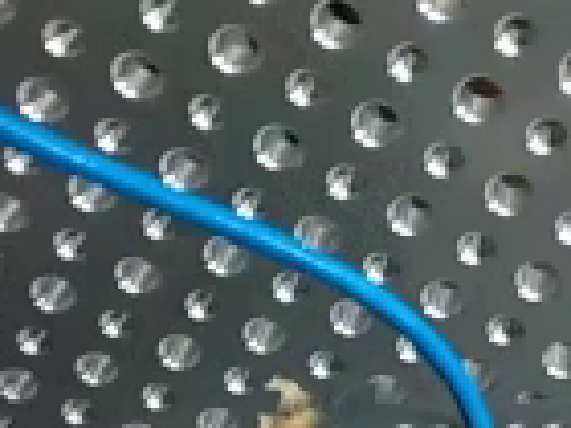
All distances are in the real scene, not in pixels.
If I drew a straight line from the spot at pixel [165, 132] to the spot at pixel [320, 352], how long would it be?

5.6 cm

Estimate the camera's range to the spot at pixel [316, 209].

24.3 cm

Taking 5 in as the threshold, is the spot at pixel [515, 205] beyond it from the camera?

yes

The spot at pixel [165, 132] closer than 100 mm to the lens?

no

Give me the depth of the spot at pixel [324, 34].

22.5 cm

